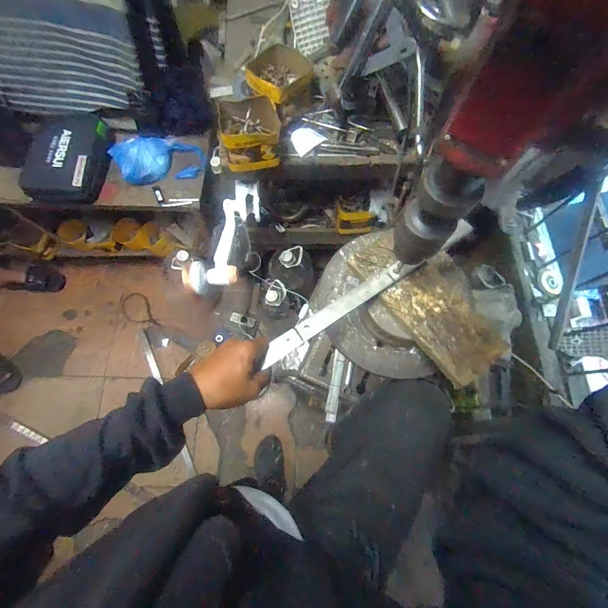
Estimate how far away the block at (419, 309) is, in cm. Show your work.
Opposite edges: (373, 233), (490, 368)
Real size ≈ 24.9 cm
Size in the image = √((490 − 373)² + (368 − 233)²) = 179 px
Focal length ≈ 310 px
Distance = focal length × real size ÷ size in the image = 310 × 24.9 ÷ 179 = 43.1 cm
